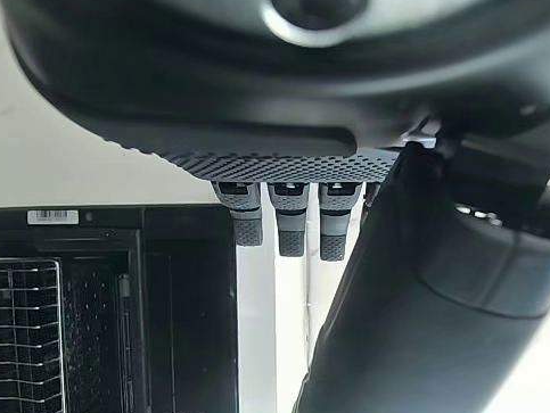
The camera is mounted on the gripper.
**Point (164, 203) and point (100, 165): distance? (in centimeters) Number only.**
8.5

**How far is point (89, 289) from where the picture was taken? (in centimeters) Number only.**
42.2

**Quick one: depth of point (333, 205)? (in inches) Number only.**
6.3

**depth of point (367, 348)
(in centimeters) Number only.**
7.0

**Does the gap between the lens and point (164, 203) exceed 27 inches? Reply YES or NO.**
NO.

